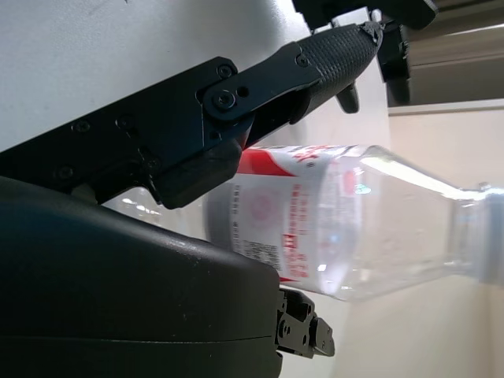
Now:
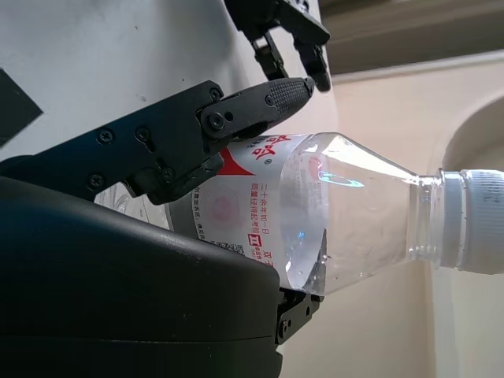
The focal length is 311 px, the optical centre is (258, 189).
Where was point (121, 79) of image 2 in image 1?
[105, 61]
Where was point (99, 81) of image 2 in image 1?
[59, 57]
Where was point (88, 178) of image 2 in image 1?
on the gripper
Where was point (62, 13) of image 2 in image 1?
out of view
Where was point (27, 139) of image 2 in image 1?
out of view
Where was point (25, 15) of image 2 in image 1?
out of view
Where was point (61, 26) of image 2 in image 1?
out of view
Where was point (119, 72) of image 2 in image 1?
[102, 47]
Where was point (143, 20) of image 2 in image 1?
out of view
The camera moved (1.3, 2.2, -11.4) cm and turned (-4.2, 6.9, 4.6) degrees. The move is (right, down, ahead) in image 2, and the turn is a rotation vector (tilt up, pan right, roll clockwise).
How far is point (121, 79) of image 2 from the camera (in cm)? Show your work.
In image 1: (105, 61)
Lens distortion: small
Corrected for the turn = (105, 61) rotated by (4.2, -6.9, -4.6) degrees = (37, 38)
Shift in x = 37 − 121 = -84 px
Pixels from centre = 37 − 258 = -221 px
Depth = (focal length × move right − pixels from centre × move ahead) / shift = (311 × 1.3 − (-221) × (-11.4)) / (-84) = (404.3 − 2519.4) / (-84) = -2115.1 / (-84) = 25.2 cm
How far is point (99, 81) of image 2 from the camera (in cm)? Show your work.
In image 1: (59, 57)
Lens distortion: small
Corrected for the turn = (59, 57) rotated by (4.2, -6.9, -4.6) degrees = (-20, 35)
Shift in x = -20 − 99 = -119 px
Pixels from centre = -20 − 258 = -278 px
Depth = (focal length × move right − pixels from centre × move ahead) / shift = (311 × 1.3 − (-278) × (-11.4)) / (-119) = (404.3 − 3169.2) / (-119) = -2764.9 / (-119) = 23.2 cm
